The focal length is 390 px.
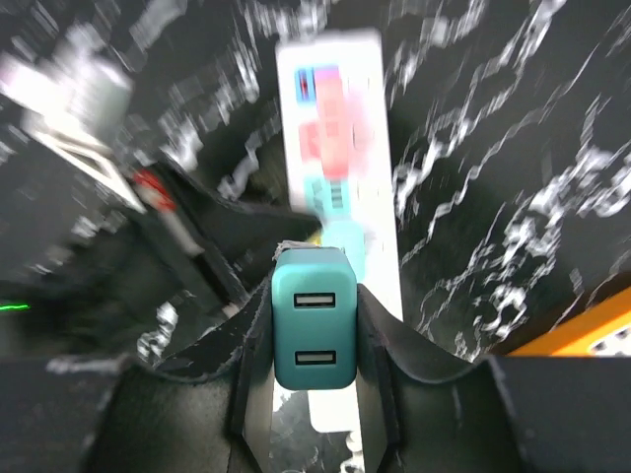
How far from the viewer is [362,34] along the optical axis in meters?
0.32

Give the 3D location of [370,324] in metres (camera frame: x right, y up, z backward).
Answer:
(0.014, -0.022, -0.103)

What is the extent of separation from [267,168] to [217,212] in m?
0.10

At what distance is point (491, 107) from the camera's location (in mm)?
315

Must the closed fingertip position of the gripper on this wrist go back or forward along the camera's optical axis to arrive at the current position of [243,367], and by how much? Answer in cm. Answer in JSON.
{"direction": "back", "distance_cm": 6.2}

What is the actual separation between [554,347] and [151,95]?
390 mm

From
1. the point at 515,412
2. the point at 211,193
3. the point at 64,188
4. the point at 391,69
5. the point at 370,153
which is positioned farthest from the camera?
the point at 64,188

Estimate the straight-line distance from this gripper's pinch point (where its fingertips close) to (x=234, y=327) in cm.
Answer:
5.5

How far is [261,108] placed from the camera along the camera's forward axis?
32.5cm

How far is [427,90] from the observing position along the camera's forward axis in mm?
317

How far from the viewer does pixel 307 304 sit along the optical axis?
0.12 meters

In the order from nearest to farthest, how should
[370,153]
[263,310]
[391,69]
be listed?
[263,310]
[370,153]
[391,69]

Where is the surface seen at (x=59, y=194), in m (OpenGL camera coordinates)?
(-0.230, 0.041, -0.338)

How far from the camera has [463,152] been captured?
318mm

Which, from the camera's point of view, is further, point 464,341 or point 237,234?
point 464,341

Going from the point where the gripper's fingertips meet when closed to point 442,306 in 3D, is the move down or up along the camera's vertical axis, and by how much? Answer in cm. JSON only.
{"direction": "down", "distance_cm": 3.7}

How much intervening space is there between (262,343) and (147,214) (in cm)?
12.4

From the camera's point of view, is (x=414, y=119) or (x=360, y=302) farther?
(x=414, y=119)

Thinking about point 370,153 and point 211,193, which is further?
point 370,153

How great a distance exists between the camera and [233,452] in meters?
0.08

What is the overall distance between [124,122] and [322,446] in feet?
1.09

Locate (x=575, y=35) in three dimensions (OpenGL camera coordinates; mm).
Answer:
(207, 165, -308)

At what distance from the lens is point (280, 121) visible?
1.064 feet

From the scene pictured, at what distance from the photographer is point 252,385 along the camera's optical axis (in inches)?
3.78

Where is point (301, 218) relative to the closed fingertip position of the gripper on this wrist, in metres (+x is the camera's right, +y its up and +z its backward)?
(-0.011, 0.035, -0.126)

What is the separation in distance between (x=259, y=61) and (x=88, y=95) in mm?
173

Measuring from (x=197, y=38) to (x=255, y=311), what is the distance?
29.9 cm
